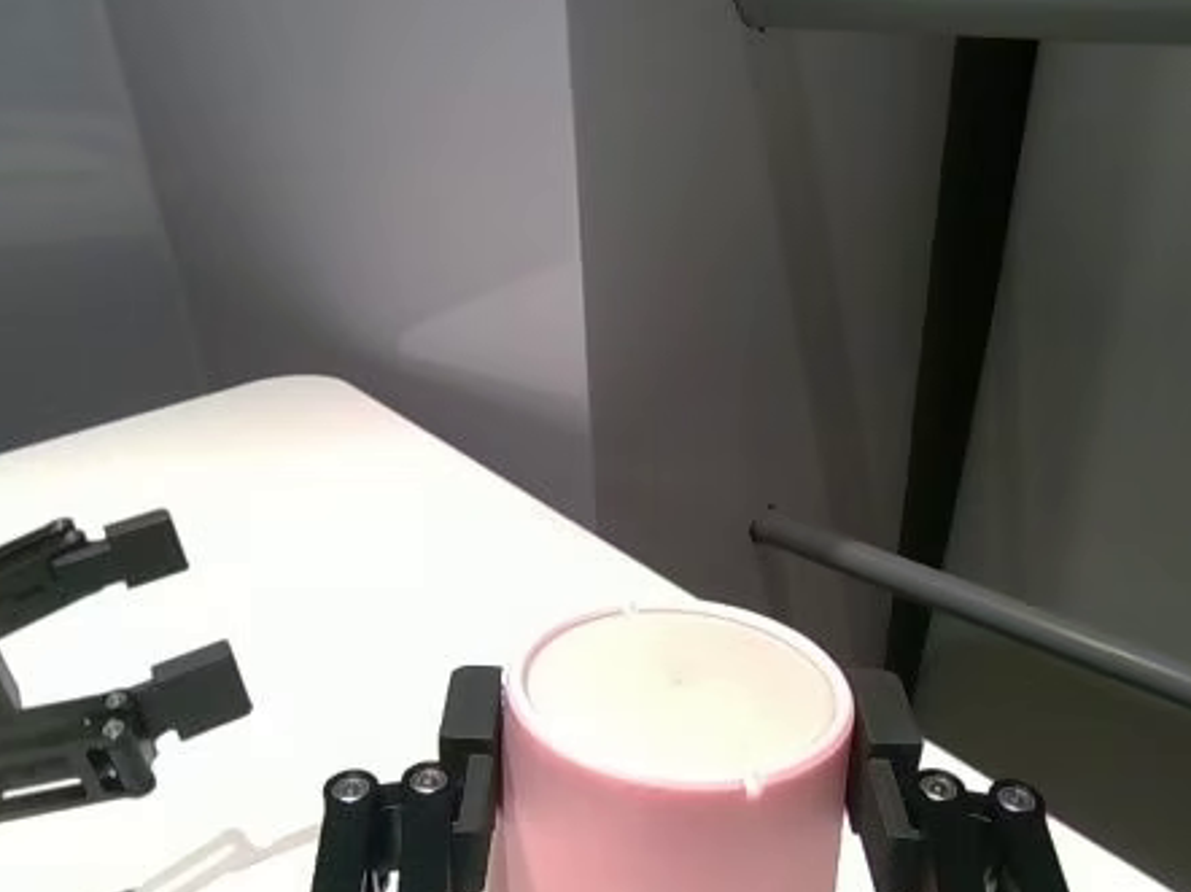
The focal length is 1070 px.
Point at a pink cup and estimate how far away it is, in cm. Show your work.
Position in the image: (677, 731)
Edges: (505, 760), (841, 790)
Apparent size = sqrt((841 - 505)^2 + (790 - 760)^2) = 337 px
Physical size: about 5.2 cm
Depth = focal length * physical size / apparent size = 1070 * 5.2 / 337 = 16.5 cm
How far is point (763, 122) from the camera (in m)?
0.616
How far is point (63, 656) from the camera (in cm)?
46.1
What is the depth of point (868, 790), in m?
0.160
